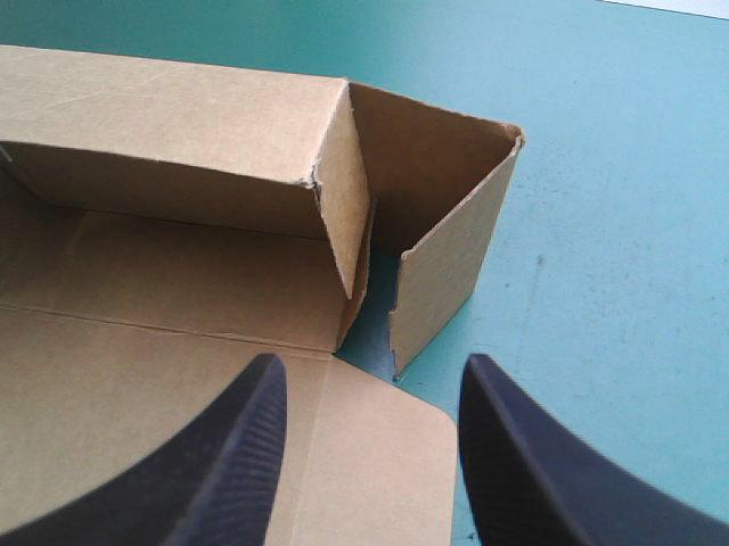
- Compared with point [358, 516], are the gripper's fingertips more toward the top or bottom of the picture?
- Top
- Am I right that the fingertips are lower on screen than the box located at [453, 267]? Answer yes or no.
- Yes
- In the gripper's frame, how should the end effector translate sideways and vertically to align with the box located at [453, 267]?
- Right 0.055 m / down 0.064 m
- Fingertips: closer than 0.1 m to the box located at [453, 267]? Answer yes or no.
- No
